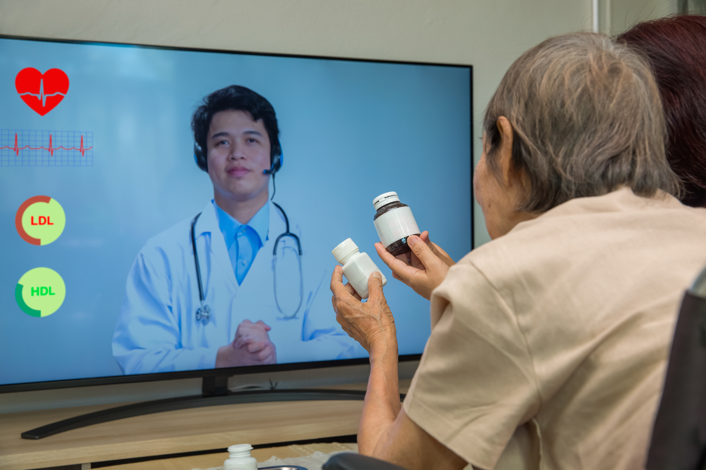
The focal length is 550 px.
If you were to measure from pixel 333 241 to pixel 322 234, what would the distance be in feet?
0.16

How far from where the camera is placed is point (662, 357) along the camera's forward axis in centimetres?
53

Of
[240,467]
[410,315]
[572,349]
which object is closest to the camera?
[572,349]

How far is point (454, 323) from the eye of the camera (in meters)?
0.58

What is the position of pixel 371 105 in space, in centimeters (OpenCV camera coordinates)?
(6, -44, 186)

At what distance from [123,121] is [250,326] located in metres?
0.73

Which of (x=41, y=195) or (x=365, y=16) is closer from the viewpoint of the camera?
(x=41, y=195)

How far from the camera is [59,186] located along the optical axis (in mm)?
1588

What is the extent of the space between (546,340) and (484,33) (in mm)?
1871

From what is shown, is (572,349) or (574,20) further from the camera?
(574,20)

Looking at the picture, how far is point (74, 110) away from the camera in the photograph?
1.60 metres

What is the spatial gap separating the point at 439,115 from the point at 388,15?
17.1 inches

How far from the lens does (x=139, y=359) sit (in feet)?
5.39

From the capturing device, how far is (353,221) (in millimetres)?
1844

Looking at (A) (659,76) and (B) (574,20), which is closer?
(A) (659,76)

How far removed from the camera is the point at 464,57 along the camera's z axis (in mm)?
2133

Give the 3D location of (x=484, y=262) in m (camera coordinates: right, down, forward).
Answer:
(0.14, 0.03, 0.57)

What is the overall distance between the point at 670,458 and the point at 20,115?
1721 mm

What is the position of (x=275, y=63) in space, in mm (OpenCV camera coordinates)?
(-253, -557, 1777)

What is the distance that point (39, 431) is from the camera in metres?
1.46

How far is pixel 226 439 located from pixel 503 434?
3.57ft

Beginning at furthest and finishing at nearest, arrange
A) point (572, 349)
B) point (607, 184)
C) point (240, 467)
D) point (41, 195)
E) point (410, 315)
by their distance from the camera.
point (410, 315) → point (41, 195) → point (240, 467) → point (607, 184) → point (572, 349)

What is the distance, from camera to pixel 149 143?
5.44 feet
